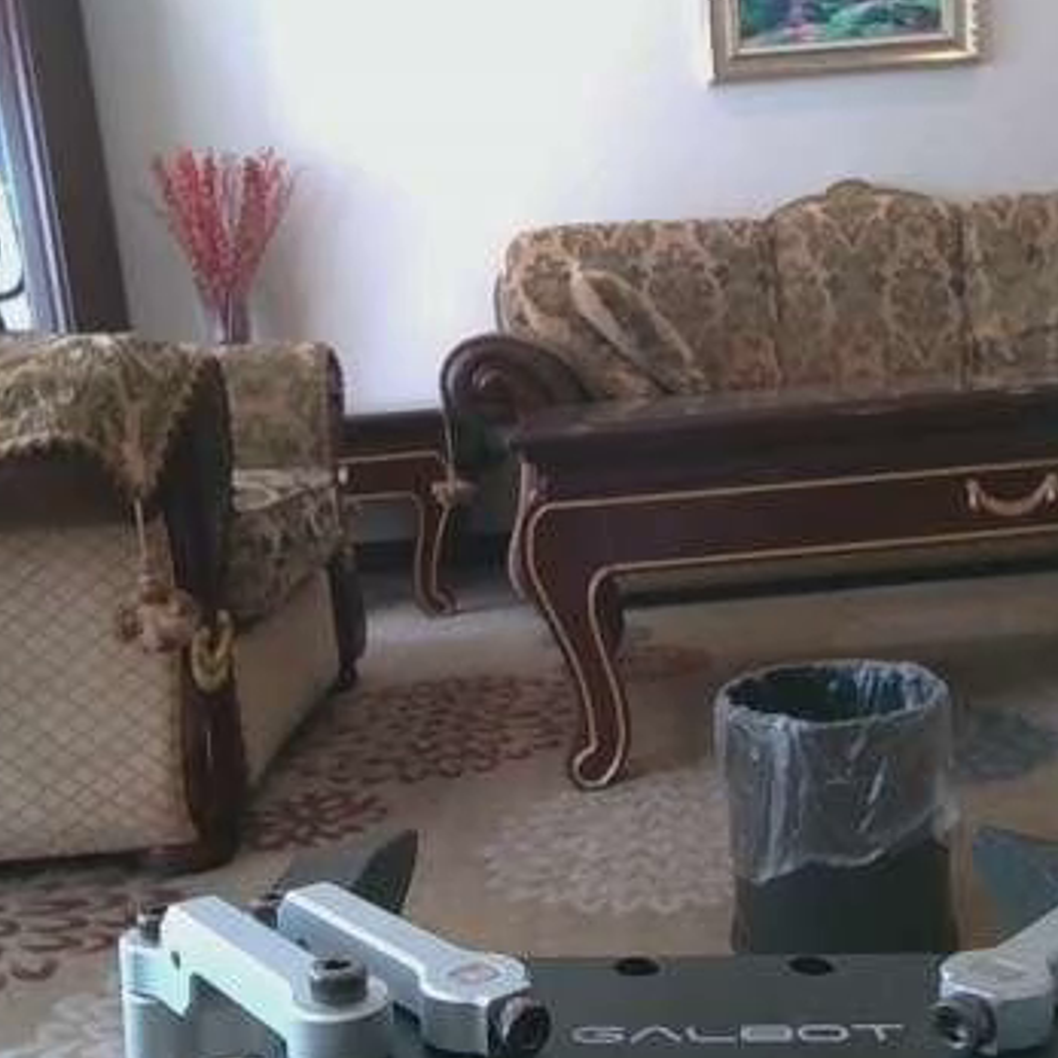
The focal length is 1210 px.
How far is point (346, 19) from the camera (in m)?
3.444
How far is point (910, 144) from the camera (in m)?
3.555
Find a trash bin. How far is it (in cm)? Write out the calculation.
Location: (836, 766)
Edges: (728, 811), (954, 804)
Apparent size = √((954 - 728)² + (811 - 804)²) = 226 px
Real size ≈ 20.8 cm
Distance = focal length × real size / apparent size = 1210 × 20.8 / 226 = 111.4 cm
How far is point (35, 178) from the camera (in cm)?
310.3
